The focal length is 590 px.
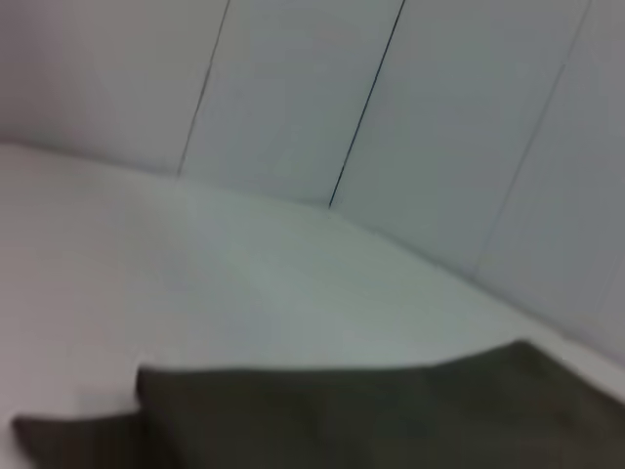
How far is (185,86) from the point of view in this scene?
102.1 cm

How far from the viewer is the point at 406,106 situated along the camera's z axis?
1209mm

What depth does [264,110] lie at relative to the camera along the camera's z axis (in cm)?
113.5

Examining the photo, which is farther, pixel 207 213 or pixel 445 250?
pixel 445 250

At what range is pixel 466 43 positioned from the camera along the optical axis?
1.127 meters

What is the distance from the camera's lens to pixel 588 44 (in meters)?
0.960

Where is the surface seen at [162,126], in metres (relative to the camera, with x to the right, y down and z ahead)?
(-0.245, -0.192, 1.022)

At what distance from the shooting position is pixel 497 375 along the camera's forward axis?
63.0cm

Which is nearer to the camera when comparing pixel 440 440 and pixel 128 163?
pixel 440 440

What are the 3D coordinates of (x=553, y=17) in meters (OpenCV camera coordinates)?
(0.416, -0.373, 1.010)

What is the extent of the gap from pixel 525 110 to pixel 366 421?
75.0 cm

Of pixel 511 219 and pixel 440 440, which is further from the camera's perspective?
pixel 511 219

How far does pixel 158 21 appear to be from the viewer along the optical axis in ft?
3.134

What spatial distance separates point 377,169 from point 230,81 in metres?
0.362

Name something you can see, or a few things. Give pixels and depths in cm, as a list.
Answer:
- shirt (391, 415): 47.9 cm

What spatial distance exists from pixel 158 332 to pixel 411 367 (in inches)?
10.30

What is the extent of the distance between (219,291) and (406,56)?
79.0 cm

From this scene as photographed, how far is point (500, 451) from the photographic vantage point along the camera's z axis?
0.479 meters
